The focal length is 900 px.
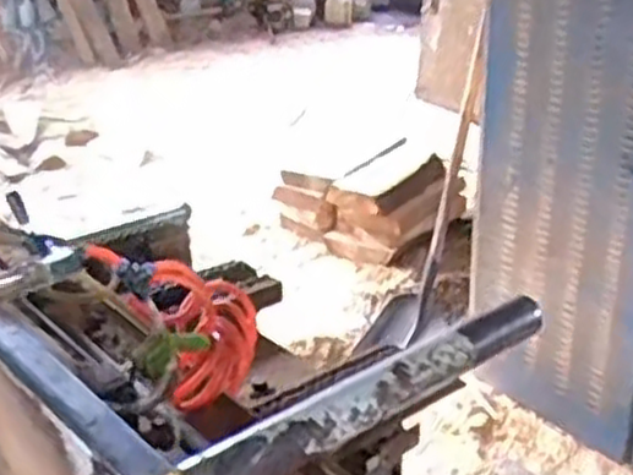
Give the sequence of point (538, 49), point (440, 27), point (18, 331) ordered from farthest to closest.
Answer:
point (440, 27), point (538, 49), point (18, 331)

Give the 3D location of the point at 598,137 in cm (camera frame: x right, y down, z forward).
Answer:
(60.3, -21.4, 190.5)

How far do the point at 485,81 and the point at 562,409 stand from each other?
0.849 m

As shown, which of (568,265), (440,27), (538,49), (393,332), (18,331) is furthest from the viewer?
(393,332)

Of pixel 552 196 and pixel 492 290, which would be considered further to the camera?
pixel 492 290

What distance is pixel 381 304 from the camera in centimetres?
286.7

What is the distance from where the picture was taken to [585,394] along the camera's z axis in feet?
7.247

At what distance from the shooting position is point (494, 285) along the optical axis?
227.8 centimetres

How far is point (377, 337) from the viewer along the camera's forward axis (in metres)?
2.766

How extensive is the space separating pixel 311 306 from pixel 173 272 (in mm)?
1777

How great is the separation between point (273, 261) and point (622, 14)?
1.497m

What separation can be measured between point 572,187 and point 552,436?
0.687 metres

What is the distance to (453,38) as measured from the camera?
7.950ft

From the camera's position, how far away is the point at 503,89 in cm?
206.2

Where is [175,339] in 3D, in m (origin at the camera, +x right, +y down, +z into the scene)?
(-0.157, 0.114, 1.015)

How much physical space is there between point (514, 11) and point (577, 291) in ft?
2.224

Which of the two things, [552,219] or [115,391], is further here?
[552,219]

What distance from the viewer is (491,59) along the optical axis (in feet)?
6.769

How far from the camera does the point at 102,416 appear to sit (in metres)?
0.744

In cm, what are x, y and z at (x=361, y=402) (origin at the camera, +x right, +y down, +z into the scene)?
(4.0, 14.4, 78.4)

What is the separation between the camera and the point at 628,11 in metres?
1.730

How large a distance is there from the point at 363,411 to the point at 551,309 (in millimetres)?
1492
